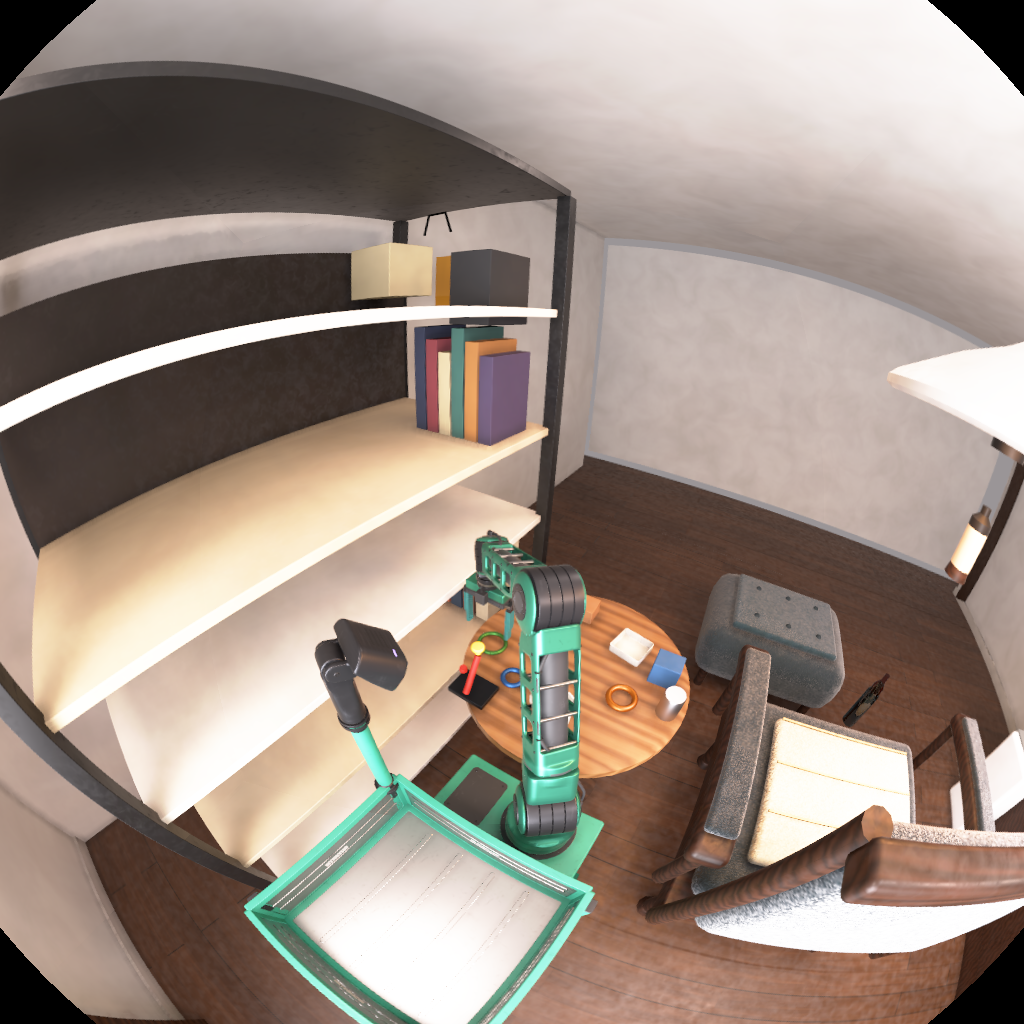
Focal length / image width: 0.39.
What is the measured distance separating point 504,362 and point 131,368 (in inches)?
38.77

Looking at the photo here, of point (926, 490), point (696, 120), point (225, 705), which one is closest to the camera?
point (225, 705)

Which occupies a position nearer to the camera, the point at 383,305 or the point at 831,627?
the point at 383,305

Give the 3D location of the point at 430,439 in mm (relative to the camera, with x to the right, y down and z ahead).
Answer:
(-266, -237, 1266)

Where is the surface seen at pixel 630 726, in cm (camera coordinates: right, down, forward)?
(32.8, 59.4, 95.7)

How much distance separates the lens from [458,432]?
1.273 metres

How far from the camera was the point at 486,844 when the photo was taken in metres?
0.585

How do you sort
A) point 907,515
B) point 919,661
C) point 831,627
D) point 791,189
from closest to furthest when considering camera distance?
point 791,189
point 831,627
point 919,661
point 907,515

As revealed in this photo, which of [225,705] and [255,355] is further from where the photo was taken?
[255,355]

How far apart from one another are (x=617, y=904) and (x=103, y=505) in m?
2.289

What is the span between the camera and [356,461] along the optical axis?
109.1 centimetres

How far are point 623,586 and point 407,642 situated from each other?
1.790m

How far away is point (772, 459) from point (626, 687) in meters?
4.081

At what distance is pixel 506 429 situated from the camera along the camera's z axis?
50.22 inches

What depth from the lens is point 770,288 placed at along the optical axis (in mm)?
3152

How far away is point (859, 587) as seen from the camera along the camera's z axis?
2.706 m

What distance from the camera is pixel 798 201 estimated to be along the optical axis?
1229 millimetres

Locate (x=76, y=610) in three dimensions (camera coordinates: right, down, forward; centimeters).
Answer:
(-88.8, 20.1, 43.7)

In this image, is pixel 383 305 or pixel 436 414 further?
pixel 383 305

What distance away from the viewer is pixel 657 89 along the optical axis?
27.39 inches

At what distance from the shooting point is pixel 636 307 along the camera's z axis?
4084 millimetres

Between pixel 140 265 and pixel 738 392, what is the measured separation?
4.943 m

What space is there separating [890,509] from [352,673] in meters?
5.422
